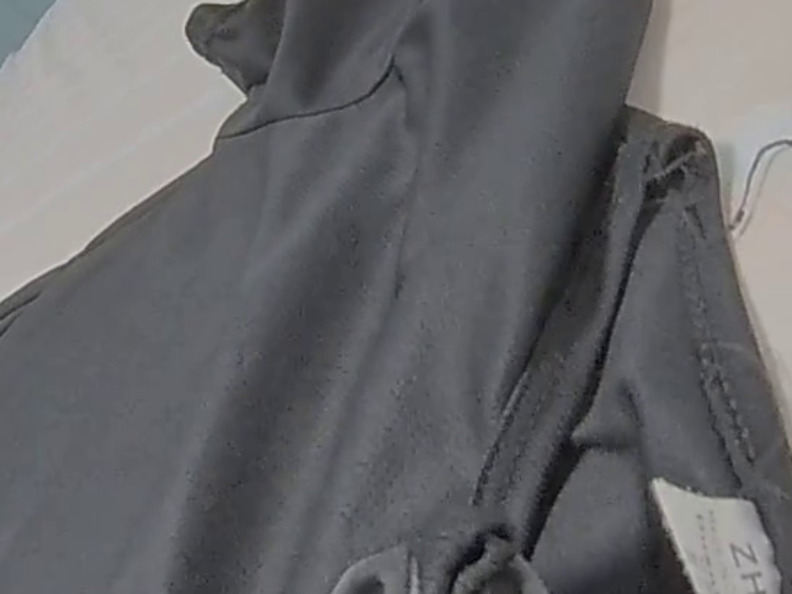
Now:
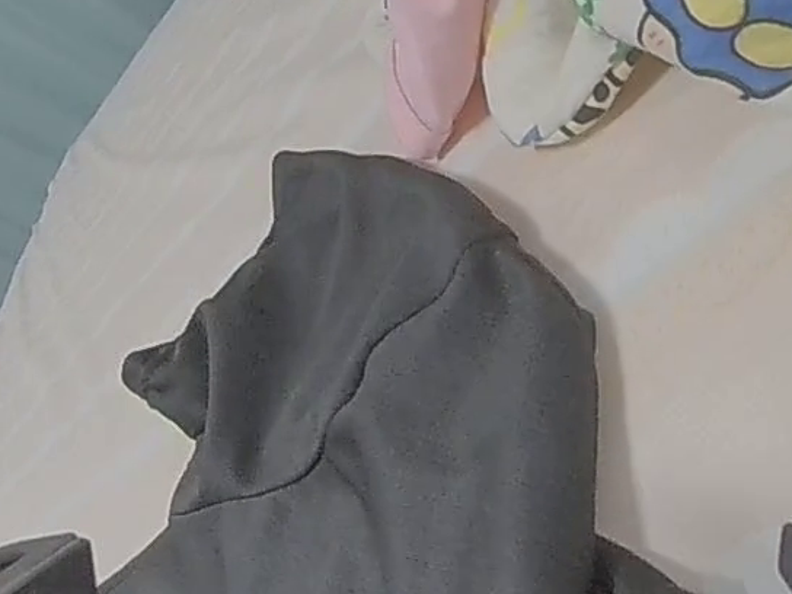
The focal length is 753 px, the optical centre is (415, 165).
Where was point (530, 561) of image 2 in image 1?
[572, 98]
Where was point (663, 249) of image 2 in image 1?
out of view
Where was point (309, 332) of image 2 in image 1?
[379, 1]
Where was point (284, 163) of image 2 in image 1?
out of view
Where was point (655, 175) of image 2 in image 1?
out of view
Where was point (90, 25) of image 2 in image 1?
out of view
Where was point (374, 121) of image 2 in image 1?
out of view
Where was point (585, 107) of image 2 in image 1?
out of view
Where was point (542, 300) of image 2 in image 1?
out of view
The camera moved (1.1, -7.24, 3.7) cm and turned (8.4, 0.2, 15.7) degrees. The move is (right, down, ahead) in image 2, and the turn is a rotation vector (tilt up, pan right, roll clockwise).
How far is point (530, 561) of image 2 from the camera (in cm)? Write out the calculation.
Match in image 1: (572, 98)
Lens distortion: too large to triangulate
Depth by eye ≈ 12.9 cm
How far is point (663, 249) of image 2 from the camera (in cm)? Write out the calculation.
Match in image 1: out of view, so can't triangulate
Depth by eye ≈ 16.1 cm
